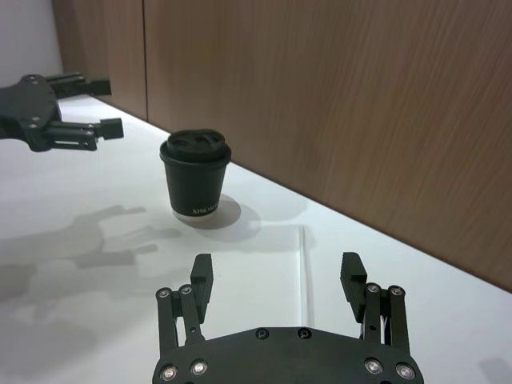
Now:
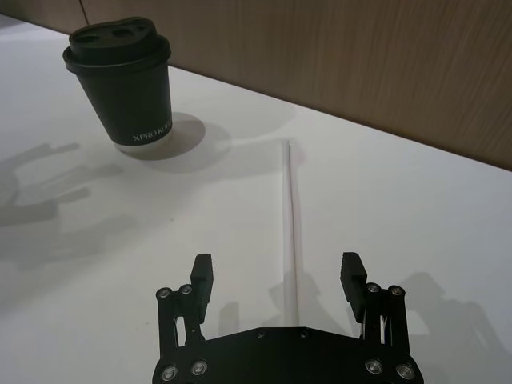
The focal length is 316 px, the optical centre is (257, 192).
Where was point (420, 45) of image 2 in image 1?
[402, 175]
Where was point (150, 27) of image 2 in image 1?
[222, 141]
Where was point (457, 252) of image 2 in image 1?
[422, 326]
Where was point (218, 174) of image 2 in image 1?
[251, 246]
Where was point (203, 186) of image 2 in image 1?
[241, 254]
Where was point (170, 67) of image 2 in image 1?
hidden
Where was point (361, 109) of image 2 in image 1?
[358, 210]
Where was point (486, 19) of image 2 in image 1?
[444, 168]
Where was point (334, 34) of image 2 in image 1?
[344, 157]
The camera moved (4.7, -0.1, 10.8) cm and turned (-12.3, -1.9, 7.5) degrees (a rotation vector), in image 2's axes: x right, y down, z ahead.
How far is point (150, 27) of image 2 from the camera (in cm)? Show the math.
Match in image 1: (222, 141)
Lens distortion: small
With the camera's turn undone = (222, 141) rotated by (12.3, 1.9, -7.5) degrees = (220, 73)
Shift in x = 220 − 150 = 70 px
Pixels from centre = 220 − 257 = -37 px
Depth = (focal length × move right − pixels from centre × move ahead) / shift = (316 × 4.7 − (-37) × 10.8) / 70 = (1485.2 − (-399.6)) / 70 = 1884.8 / 70 = 26.9 cm
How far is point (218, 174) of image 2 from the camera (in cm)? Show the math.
Match in image 1: (251, 246)
Lens distortion: small
With the camera's turn undone = (251, 246) rotated by (12.3, 1.9, -7.5) degrees = (264, 177)
Shift in x = 264 − 218 = 46 px
Pixels from centre = 264 − 257 = 7 px
Depth = (focal length × move right − pixels from centre × move ahead) / shift = (316 × 4.7 − 7 × 10.8) / 46 = (1485.2 − 75.6) / 46 = 1409.6 / 46 = 30.6 cm
